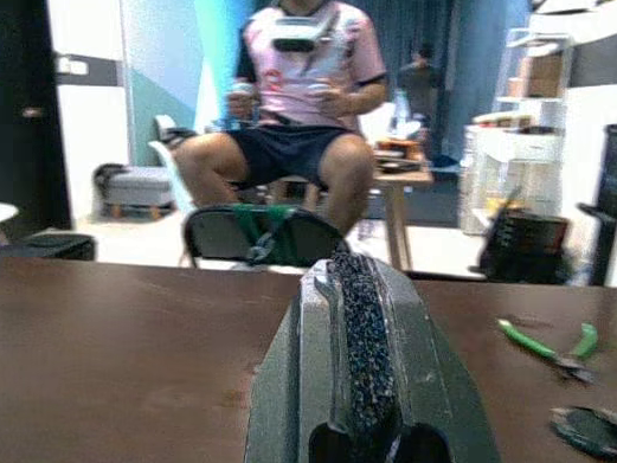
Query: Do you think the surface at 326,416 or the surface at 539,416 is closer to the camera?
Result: surface at 326,416
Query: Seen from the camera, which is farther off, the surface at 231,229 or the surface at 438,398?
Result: surface at 231,229
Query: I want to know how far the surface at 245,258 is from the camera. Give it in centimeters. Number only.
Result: 112.3
